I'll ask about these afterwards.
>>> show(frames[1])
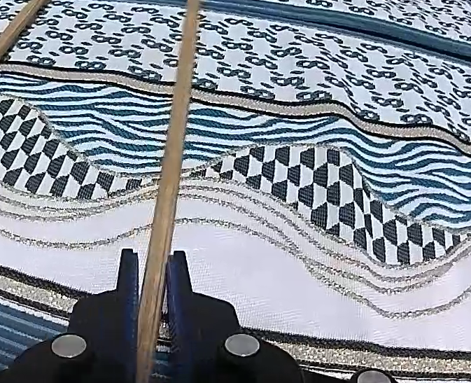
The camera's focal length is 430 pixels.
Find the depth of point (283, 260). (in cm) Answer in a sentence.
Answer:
Its depth is about 13.9 cm.
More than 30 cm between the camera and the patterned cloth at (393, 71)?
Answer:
nope
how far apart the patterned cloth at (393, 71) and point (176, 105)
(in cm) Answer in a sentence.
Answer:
They're about 11.2 cm apart.
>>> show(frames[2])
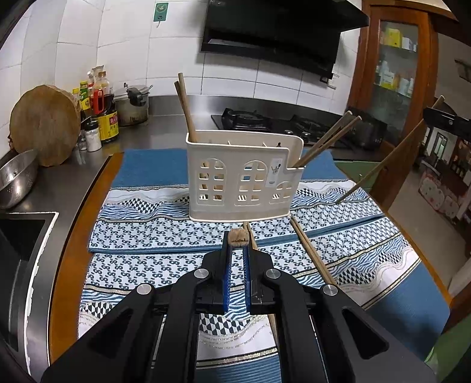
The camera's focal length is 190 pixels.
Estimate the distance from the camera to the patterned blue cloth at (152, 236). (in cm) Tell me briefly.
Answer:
27.1 cm from the camera.
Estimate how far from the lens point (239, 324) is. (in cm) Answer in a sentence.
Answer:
Its depth is about 18.5 cm.
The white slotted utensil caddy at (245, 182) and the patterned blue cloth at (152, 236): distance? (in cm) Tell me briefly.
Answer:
approx 17.2 cm
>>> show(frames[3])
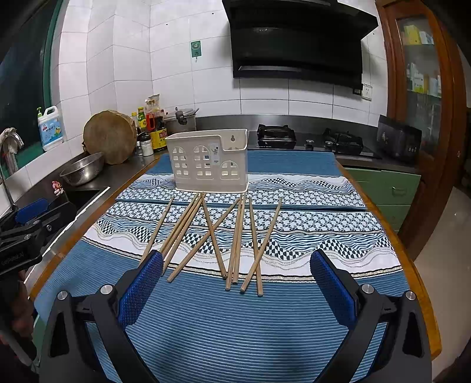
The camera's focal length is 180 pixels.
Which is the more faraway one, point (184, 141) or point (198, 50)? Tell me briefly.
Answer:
Probably point (198, 50).
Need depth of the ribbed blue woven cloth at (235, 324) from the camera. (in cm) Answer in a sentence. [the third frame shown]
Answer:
The ribbed blue woven cloth at (235, 324) sits about 18.5 cm away.
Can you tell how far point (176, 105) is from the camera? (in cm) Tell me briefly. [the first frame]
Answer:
17.1 cm, roughly.
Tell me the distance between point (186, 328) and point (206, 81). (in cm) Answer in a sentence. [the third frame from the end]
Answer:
I'd say 12.1 cm.
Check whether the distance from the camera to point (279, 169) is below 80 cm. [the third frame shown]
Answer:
yep
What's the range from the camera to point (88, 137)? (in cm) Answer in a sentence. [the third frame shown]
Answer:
It's 72.8 cm away.
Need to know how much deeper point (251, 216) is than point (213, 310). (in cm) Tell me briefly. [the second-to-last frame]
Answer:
26.5 cm, approximately.
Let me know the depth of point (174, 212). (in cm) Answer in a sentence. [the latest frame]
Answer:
That's 39.3 cm.
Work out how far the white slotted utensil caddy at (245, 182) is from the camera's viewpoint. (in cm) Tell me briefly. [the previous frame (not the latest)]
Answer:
Around 28.2 cm.
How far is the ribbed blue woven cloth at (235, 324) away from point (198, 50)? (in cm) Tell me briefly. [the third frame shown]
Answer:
Around 140.9 cm, point to point.
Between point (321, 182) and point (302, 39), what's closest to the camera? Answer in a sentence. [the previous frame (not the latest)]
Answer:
Point (321, 182) is in front.
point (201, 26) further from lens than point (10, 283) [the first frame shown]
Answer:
yep
